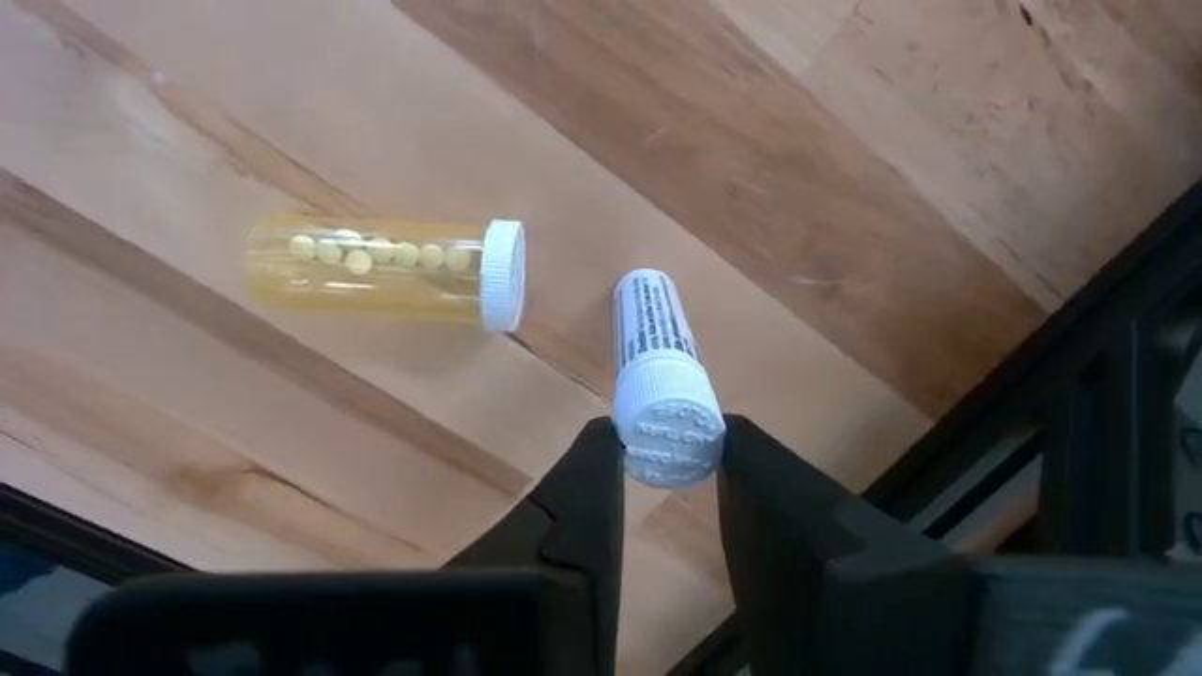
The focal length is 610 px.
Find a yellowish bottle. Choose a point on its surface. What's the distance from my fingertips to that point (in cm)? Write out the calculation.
Where the fingertips would meet: at (672, 443), depth ≈ 10.9 cm
Yellowish bottle: at (384, 269), depth ≈ 15.7 cm
Ahead = object depth - fingertip depth = 15.7 - 10.9 = 4.8 cm
Right of the fingertips ≈ -7.0 cm
Down from the fingertips ≈ -3.7 cm
Straight-line distance = sqrt(ahead^2 + right^2 + down^2) = sqrt(4.8^2 + (-7.0)^2 + (-3.7)^2) = 9.3 cm
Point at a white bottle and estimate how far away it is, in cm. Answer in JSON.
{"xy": [662, 372], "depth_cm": 10.5}
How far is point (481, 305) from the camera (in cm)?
15.1
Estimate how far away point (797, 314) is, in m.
0.168
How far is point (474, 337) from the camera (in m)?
0.167
